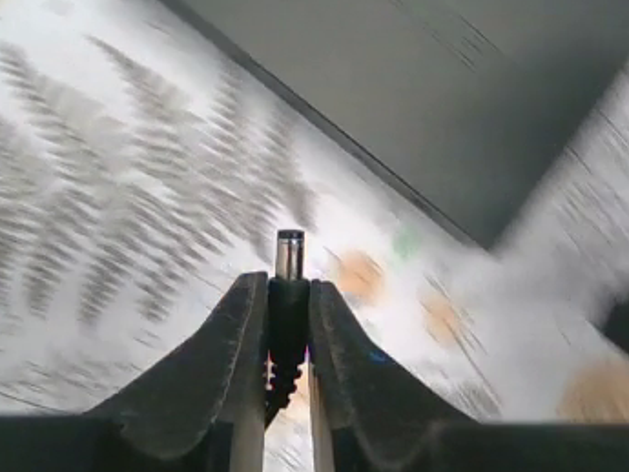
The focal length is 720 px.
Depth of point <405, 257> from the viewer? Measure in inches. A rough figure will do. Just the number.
10
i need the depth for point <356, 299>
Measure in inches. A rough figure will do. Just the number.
10
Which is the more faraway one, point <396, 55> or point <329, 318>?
point <396, 55>
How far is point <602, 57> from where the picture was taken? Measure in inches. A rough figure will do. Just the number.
10
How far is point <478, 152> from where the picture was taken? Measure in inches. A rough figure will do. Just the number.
9
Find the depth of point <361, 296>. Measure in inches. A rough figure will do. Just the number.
10
